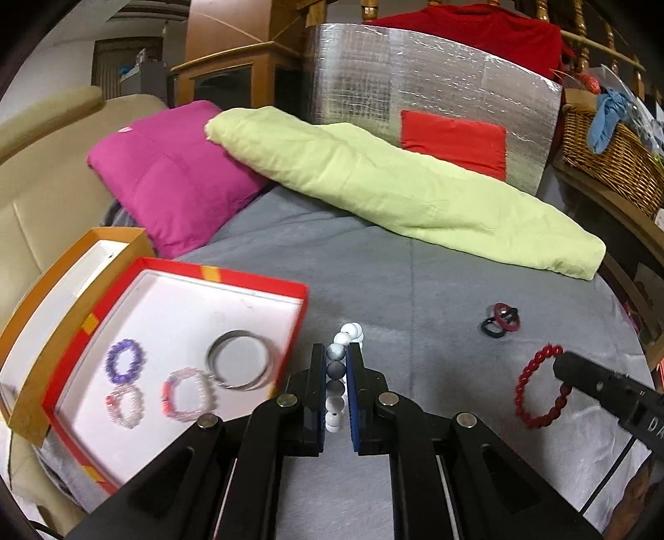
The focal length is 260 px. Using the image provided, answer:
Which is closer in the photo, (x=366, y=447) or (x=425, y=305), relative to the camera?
(x=366, y=447)

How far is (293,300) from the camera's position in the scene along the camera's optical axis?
0.902 ft

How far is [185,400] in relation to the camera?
0.18 m

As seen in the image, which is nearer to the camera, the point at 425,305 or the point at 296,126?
the point at 425,305

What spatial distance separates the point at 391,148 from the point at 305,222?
34.1 cm

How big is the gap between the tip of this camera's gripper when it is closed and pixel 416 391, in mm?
130

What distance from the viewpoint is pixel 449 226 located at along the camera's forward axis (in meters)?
0.40

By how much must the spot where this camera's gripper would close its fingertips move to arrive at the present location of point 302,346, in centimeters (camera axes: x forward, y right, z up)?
(11.4, -2.8, -2.5)

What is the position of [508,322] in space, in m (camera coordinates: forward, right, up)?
(0.269, 0.229, -0.048)

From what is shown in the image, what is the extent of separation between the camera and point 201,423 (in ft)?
0.21

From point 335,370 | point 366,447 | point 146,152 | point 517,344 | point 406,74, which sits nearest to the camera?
point 366,447

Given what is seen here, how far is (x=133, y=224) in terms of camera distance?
14.83 inches

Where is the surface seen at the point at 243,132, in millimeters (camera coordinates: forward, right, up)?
(359, -149, 258)

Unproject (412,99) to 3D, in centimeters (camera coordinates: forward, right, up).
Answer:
(72.1, 29.7, 68.2)

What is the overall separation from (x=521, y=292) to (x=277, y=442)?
1.367ft

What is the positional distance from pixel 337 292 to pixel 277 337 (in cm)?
9.7

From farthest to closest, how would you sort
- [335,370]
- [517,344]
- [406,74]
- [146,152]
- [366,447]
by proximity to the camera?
[406,74], [146,152], [517,344], [335,370], [366,447]

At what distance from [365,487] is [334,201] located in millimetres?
397

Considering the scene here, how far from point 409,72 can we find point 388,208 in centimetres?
72.2

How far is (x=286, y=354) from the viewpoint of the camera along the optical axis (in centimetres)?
20.4

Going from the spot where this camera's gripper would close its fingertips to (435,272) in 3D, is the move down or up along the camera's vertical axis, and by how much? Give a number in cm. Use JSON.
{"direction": "up", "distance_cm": 5.2}

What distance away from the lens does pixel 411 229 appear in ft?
1.37

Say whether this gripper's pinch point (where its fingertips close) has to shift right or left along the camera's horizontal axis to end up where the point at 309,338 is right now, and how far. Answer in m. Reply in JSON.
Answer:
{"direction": "left", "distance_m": 0.022}

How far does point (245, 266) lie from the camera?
0.33 m

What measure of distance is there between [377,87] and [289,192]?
2.171 feet

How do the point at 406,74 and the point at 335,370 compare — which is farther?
the point at 406,74

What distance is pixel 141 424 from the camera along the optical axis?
0.512 ft
